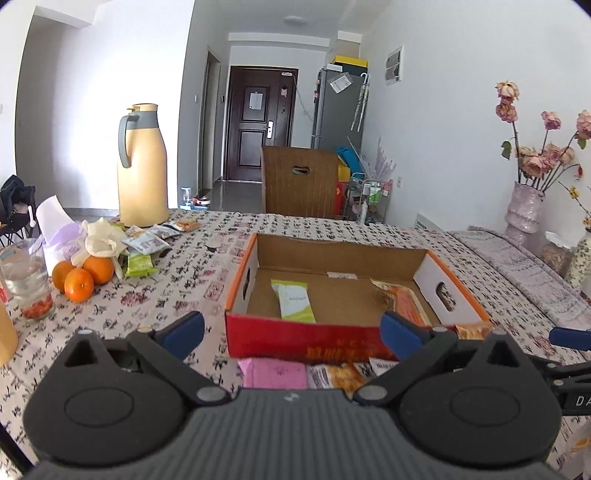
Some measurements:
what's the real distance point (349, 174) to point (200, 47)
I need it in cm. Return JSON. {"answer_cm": 231.8}
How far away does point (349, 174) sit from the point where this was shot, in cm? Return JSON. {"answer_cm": 266.3}
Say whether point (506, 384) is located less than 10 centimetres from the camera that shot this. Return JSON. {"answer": true}
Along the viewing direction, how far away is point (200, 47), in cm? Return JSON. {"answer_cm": 250.4}
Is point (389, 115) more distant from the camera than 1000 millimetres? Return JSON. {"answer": true}
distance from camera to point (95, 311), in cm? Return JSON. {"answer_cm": 32.2}
